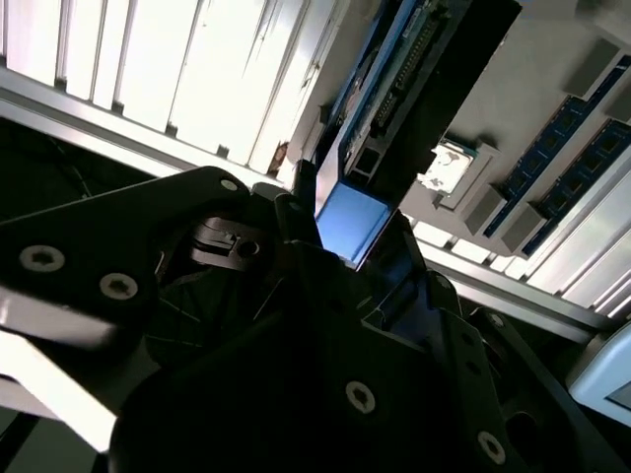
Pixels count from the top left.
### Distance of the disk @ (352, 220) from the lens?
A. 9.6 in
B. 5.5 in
B

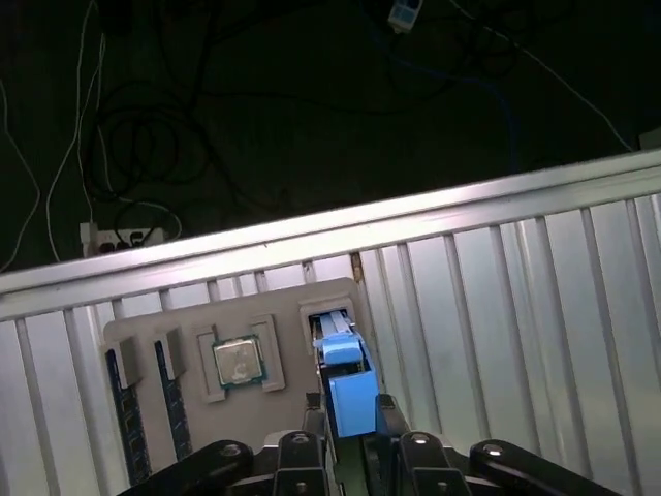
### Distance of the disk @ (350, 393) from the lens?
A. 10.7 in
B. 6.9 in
B

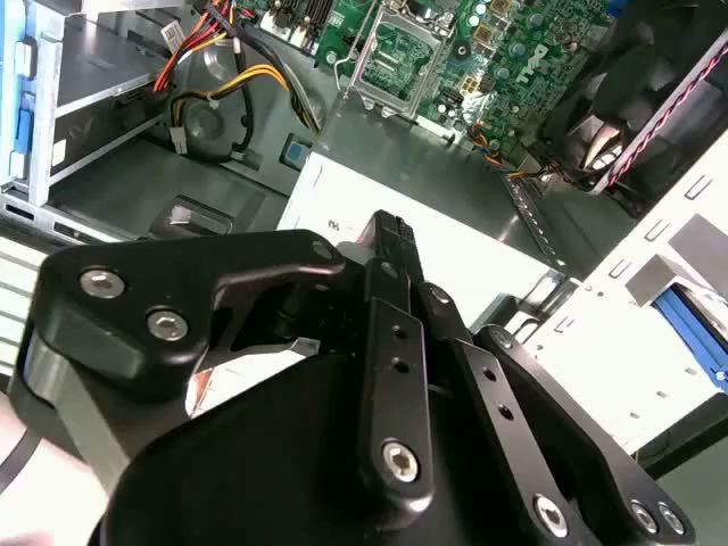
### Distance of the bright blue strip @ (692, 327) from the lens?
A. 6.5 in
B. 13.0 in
B

